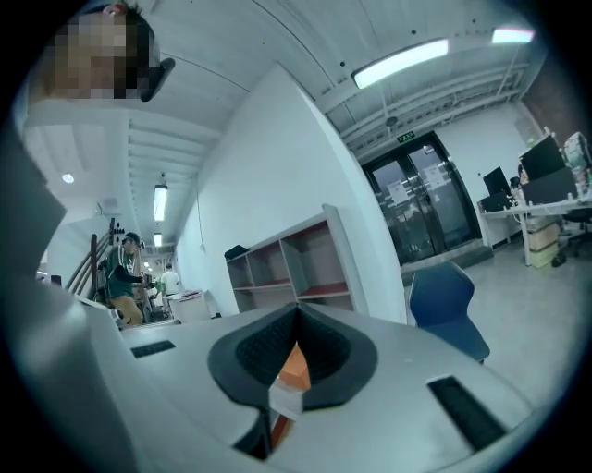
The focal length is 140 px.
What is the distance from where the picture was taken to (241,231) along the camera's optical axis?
108.2cm

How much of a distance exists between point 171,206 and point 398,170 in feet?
16.66

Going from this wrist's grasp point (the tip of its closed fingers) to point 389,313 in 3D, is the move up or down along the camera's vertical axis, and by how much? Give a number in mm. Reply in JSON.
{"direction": "down", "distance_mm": 293}

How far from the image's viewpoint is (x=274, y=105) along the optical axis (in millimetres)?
842

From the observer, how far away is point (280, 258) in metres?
0.84

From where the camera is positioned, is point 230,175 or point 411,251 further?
point 411,251

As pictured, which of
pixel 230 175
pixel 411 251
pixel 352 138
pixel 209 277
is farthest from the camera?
pixel 411 251

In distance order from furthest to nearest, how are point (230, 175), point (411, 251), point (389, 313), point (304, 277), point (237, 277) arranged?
point (411, 251)
point (230, 175)
point (237, 277)
point (304, 277)
point (389, 313)

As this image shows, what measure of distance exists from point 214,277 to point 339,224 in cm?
170.5

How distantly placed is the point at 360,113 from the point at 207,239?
114.60 inches

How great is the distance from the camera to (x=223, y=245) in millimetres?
1319

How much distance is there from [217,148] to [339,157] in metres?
1.61

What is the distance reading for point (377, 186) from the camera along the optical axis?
2826 millimetres

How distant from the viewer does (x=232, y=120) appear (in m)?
1.24

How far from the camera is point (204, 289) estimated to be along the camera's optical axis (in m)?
1.89

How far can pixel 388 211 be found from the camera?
273.0cm

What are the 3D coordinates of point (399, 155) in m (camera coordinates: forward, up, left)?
(2.449, 1.685, -2.258)

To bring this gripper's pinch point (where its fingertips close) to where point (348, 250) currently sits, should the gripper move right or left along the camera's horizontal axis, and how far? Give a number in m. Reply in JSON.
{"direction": "right", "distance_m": 0.210}

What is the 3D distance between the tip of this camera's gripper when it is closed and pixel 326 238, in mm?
569

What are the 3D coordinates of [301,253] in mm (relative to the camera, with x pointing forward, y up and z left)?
(724, -117, -20)

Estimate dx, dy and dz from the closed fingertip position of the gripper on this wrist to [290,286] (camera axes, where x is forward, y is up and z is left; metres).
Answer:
(0.693, -0.281, 0.032)

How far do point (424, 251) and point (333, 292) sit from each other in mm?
3059

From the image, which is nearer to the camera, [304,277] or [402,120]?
[304,277]

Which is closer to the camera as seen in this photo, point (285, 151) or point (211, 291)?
point (285, 151)

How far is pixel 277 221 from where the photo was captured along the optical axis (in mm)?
834

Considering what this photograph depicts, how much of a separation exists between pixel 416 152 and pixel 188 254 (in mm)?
5352

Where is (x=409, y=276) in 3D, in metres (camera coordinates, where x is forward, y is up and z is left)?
(2.312, -0.928, -2.285)
